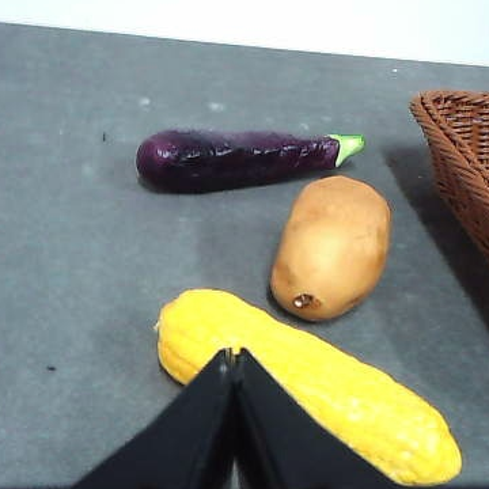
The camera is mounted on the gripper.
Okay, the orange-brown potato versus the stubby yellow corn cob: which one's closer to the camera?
stubby yellow corn cob
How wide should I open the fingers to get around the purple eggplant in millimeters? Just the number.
37
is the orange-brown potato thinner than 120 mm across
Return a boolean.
true
